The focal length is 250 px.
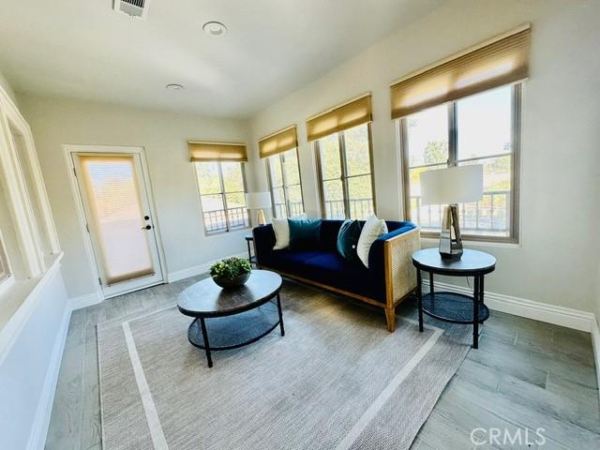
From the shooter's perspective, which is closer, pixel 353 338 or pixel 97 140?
pixel 353 338

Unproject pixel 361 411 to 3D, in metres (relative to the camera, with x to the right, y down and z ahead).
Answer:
(0.35, 1.05, 1.40)

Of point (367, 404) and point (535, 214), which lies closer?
point (367, 404)

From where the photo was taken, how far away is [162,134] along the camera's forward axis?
12.7ft

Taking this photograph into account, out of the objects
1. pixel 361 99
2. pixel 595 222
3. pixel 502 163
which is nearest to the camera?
pixel 595 222

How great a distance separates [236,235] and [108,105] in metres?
2.69

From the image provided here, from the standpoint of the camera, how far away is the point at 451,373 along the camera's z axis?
5.26 ft

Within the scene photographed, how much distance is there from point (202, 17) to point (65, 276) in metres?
3.41

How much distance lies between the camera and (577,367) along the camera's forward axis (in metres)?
1.56

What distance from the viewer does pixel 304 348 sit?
6.57 feet

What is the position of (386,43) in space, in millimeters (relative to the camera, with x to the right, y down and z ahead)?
(904, -1891, 2602)

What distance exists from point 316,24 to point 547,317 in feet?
10.4

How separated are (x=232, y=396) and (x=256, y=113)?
428cm

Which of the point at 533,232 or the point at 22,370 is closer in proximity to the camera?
the point at 22,370

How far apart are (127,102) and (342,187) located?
322 cm

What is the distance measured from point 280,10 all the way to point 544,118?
7.22ft

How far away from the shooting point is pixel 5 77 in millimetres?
2506

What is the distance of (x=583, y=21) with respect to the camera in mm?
1669

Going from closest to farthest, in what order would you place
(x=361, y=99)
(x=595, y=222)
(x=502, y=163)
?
(x=595, y=222), (x=502, y=163), (x=361, y=99)

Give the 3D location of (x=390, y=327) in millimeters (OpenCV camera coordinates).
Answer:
(758, 860, 2092)

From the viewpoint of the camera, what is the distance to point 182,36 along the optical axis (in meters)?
2.21

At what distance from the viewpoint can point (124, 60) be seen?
2.49 metres

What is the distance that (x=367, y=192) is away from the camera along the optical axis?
3172 mm
